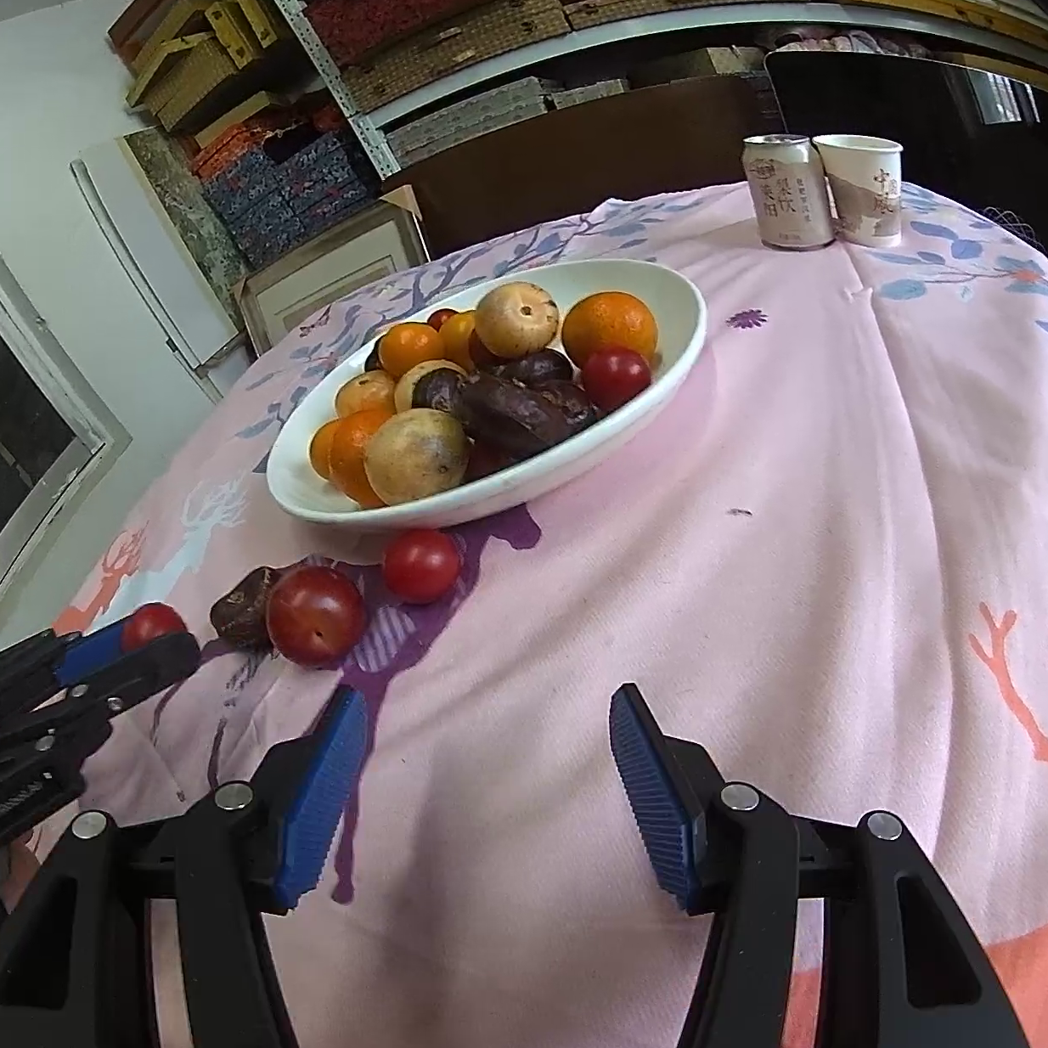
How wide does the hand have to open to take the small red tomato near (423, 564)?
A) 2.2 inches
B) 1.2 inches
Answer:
B
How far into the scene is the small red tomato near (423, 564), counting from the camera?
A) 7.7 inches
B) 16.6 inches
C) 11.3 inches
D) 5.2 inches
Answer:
A
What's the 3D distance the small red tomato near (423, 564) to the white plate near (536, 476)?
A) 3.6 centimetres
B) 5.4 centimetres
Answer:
B
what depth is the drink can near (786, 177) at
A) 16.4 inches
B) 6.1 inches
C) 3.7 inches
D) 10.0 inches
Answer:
D
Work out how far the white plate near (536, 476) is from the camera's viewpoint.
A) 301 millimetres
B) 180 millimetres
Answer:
B
